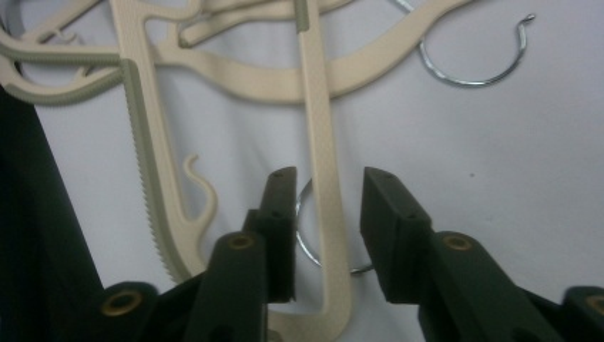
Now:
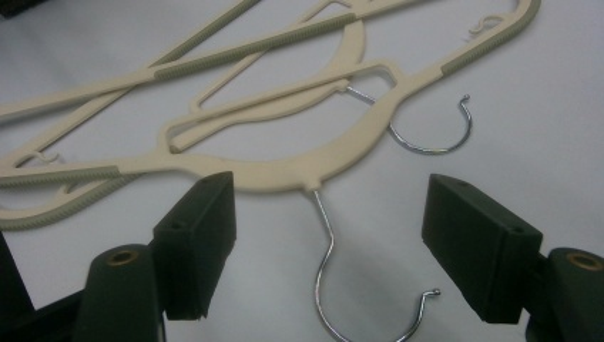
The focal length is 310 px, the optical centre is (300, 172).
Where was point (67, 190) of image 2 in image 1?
[85, 73]
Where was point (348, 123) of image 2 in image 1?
[373, 35]
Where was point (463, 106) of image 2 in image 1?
[521, 29]
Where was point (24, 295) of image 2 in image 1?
[53, 165]
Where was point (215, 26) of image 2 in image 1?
out of view
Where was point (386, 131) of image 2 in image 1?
[415, 51]
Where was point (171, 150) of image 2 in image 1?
[181, 43]
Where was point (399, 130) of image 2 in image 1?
[430, 51]
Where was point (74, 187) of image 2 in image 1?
[91, 71]
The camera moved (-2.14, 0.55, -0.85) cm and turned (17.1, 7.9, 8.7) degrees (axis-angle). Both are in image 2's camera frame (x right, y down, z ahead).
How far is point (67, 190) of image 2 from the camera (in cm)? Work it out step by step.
Same point in image 1: (85, 73)
Lens distortion: small
With the camera's turn undone = (85, 73) rotated by (-17.1, -7.9, -8.7) degrees = (17, 202)
Disparity in x = 17 - 67 = -50 px
Pixels from centre = 17 - 300 = -283 px
Depth = (focal length * move right - pixels from centre * move ahead) / disparity = (310 * (-2.14) - (-283) * (-0.85)) / (-50) = (-663.4 - 240.55) / (-50) = -903.95 / (-50) = 18.1 cm
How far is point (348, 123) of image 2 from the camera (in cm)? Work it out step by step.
Same point in image 1: (373, 35)
Lens distortion: small
With the camera's turn undone = (373, 35) rotated by (-17.1, -7.9, -8.7) degrees = (312, 131)
Disparity in x = 312 - 348 = -36 px
Pixels from centre = 312 - 300 = 12 px
Depth = (focal length * move right - pixels from centre * move ahead) / disparity = (310 * (-2.14) - 12 * (-0.85)) / (-36) = (-663.4 - (-10.2)) / (-36) = -653.2 / (-36) = 18.1 cm
